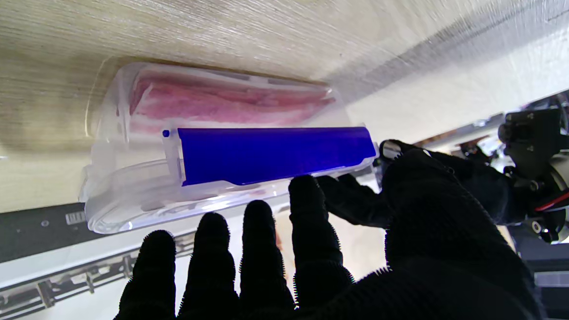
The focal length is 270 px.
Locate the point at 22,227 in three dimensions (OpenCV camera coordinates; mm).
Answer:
(-381, 98, 371)

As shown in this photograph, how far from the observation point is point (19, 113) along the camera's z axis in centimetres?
14.8

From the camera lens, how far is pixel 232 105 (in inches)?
6.37

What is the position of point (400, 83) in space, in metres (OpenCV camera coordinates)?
(0.122, -0.081, 0.284)

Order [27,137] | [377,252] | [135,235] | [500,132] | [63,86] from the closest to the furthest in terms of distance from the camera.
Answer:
[63,86]
[27,137]
[500,132]
[135,235]
[377,252]

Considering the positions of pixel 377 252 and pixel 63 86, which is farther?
pixel 377 252

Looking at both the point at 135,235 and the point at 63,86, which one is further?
the point at 135,235

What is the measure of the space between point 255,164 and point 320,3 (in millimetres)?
87

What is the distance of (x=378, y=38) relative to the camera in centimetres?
18.2

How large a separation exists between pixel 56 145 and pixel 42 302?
30.2 cm

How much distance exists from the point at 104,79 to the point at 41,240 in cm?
39.0

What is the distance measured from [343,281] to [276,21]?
0.124m

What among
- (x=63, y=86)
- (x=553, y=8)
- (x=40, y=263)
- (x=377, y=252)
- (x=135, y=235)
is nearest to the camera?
(x=63, y=86)

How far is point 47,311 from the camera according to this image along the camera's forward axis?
35.5 cm

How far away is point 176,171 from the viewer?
0.114 meters

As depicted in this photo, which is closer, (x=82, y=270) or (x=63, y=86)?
(x=63, y=86)

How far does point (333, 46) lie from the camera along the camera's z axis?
0.176 meters

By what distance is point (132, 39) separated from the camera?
4.71 inches

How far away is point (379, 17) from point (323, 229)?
0.422 ft

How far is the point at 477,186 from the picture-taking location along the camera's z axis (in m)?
0.211

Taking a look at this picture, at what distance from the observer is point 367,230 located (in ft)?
3.036

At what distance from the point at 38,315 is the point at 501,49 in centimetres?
63.9

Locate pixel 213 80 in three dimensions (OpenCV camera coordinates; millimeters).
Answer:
(-42, -47, 156)
